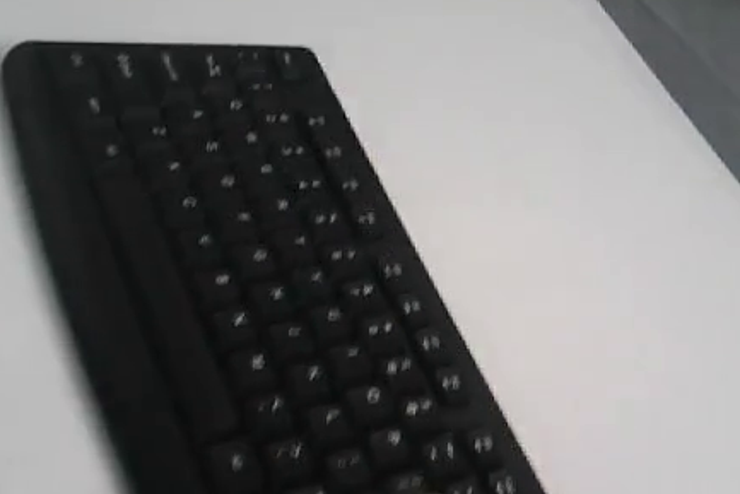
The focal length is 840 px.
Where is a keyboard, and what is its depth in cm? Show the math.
Location: (282, 373)
Edge pixels: (126, 476), (445, 308)
Size in pixels = sqrt((445 - 126)**2 + (476 - 308)**2) = 361 px
Physical size ~ 14.3 cm
Depth = focal length * physical size / size in pixels = 840 * 14.3 / 361 = 33.3 cm
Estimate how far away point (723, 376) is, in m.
0.44
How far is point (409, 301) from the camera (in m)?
0.34
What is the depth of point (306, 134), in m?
0.38
